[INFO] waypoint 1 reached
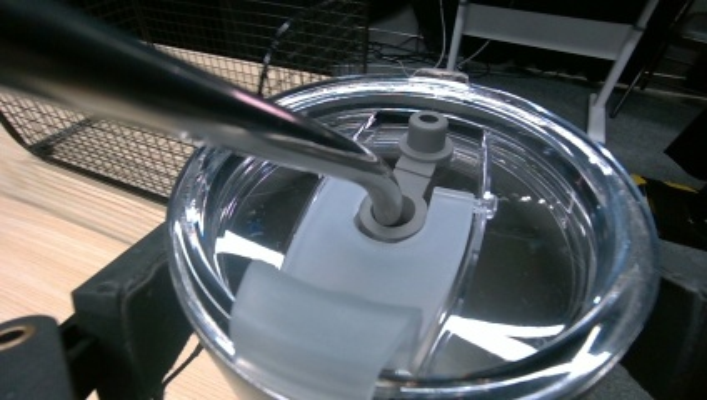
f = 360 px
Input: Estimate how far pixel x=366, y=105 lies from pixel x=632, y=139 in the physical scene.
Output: 1881 mm.
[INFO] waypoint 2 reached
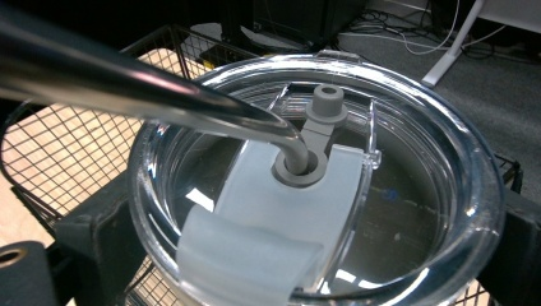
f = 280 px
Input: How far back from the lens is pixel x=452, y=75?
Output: 1494 mm.
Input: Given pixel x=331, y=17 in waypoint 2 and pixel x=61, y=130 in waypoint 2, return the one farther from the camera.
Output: Pixel x=331, y=17 in waypoint 2.
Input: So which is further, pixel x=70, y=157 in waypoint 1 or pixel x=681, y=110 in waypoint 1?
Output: Pixel x=681, y=110 in waypoint 1.
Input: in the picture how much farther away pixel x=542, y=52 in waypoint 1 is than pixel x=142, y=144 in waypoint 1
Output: 1548 mm.
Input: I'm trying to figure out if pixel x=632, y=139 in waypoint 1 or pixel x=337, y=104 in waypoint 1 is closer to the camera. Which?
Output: Pixel x=337, y=104 in waypoint 1.
